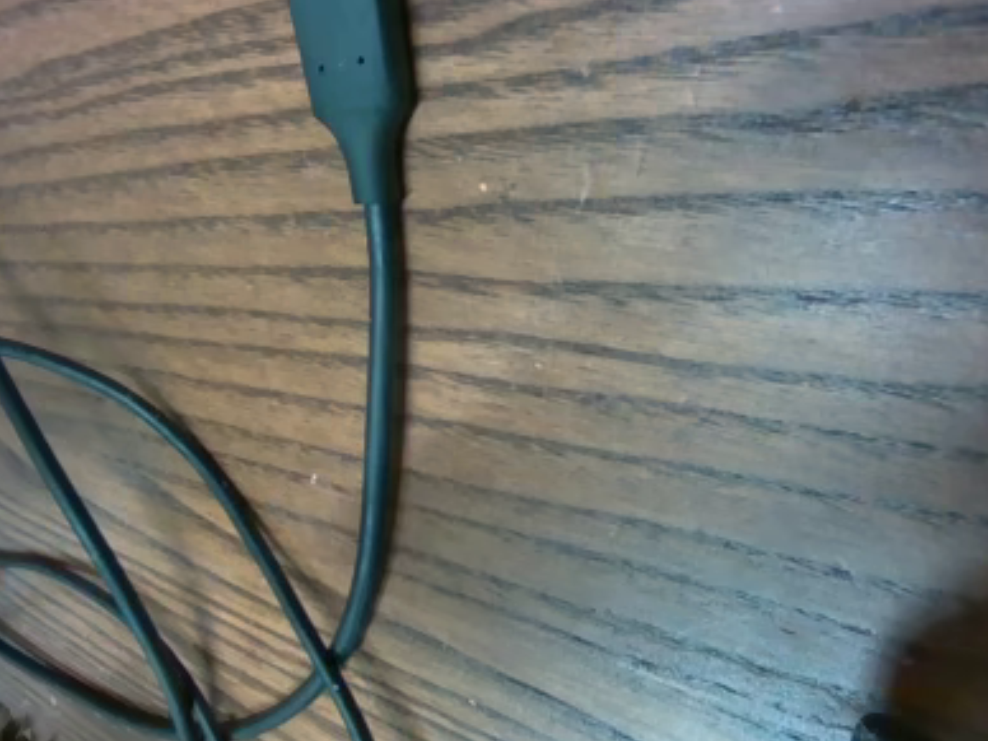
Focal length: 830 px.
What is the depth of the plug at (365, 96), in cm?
11.2
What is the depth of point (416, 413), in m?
0.127
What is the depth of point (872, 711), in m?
0.101
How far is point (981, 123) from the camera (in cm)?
7.8
